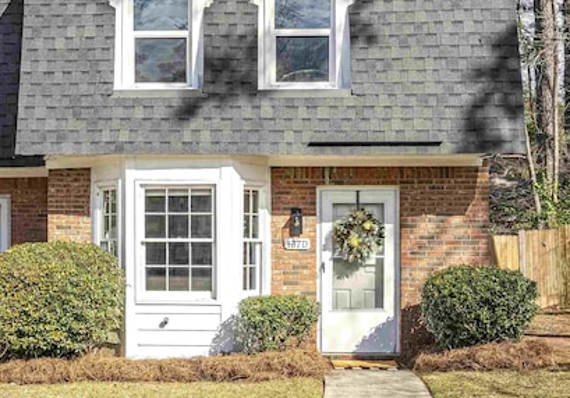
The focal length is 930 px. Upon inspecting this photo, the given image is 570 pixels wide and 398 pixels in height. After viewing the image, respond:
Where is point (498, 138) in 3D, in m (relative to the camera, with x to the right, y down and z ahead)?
(2.70, -0.77, 11.67)

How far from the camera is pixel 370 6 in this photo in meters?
12.3

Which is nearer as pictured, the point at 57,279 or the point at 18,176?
the point at 57,279

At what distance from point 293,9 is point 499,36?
9.01 feet

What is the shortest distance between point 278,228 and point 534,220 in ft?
31.0

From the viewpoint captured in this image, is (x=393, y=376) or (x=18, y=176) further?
(x=18, y=176)

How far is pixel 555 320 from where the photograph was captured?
52.3 feet

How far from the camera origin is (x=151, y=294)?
39.5ft

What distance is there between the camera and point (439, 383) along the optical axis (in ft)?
33.9

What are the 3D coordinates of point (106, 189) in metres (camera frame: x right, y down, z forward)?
(-2.39, -0.12, 12.58)

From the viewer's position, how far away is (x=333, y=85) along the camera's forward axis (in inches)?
479

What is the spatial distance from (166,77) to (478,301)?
4955 millimetres

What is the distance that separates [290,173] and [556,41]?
6.26 metres

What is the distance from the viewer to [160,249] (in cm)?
1210

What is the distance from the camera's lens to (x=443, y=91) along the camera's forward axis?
1194 cm

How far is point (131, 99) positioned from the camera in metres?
12.1

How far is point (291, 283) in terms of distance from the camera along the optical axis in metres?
12.6

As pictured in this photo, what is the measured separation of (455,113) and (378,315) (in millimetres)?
2922

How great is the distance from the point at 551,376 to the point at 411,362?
6.56 ft

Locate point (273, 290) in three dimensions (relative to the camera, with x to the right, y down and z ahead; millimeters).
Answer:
(-148, 1225, 12585)
